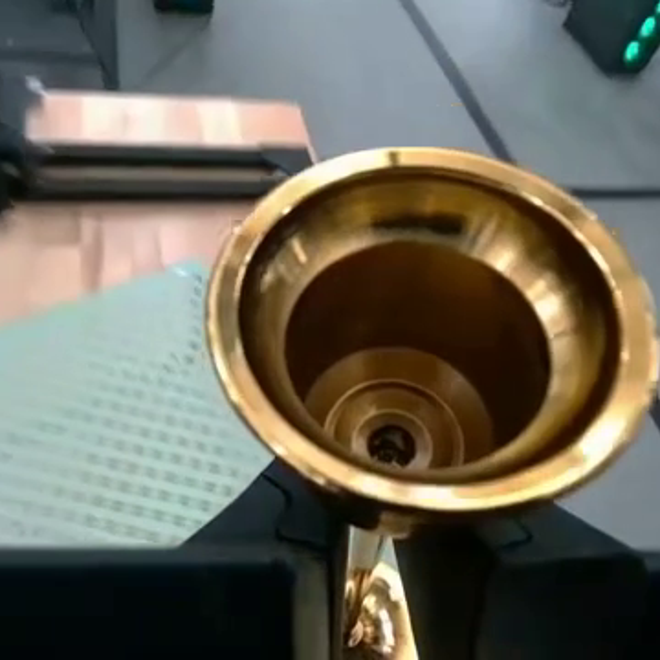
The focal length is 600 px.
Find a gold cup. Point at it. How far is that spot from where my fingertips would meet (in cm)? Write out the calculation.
Where the fingertips would meet: pixel (375, 432), depth ≈ 10.9 cm
Gold cup: pixel (435, 345), depth ≈ 9.8 cm
Ahead = object depth - fingertip depth = 9.8 - 10.9 = -1.1 cm
Right of the fingertips ≈ 0.9 cm
Down from the fingertips ≈ -1.6 cm
Distance = √(ahead² + right² + down²) = √((-1.1)² + 0.9² + (-1.6)²) = 2.1 cm
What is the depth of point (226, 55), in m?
2.360
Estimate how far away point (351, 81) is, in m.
2.446
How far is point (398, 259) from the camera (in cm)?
9.2
